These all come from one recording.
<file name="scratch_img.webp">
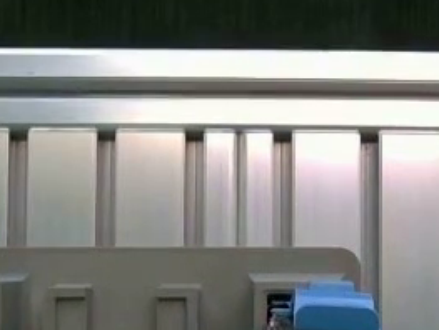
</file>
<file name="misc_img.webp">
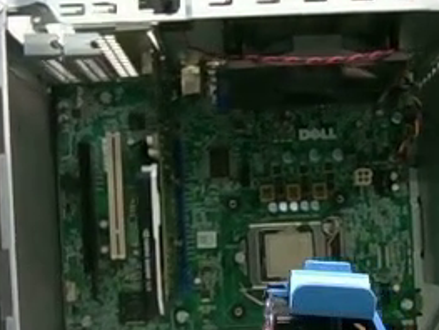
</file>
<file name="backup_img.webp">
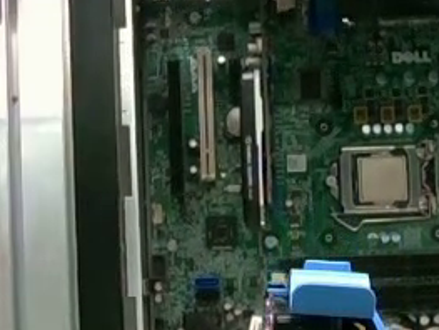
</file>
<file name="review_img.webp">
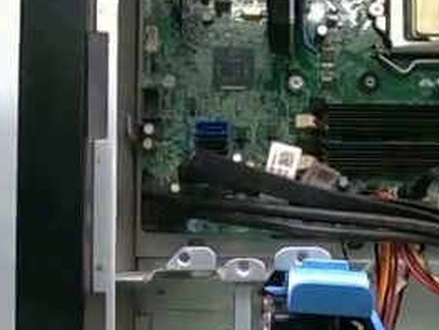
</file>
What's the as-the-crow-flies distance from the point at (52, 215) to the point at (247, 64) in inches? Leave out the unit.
7.3

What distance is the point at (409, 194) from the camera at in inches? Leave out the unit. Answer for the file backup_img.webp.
17.0

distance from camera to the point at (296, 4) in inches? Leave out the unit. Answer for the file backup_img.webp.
18.0

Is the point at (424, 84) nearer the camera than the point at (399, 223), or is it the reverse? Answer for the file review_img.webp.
point at (399, 223)

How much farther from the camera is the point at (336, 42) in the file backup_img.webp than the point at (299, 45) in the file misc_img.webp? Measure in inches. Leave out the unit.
5.2

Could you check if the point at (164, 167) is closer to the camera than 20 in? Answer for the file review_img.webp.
yes

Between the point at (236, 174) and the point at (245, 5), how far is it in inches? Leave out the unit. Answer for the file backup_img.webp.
4.5

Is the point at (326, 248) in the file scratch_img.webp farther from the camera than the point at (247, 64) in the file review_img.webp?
no

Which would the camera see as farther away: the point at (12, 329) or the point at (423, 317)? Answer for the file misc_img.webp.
point at (423, 317)

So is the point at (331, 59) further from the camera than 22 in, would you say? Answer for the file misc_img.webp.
no

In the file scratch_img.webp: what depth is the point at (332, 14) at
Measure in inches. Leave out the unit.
46.5

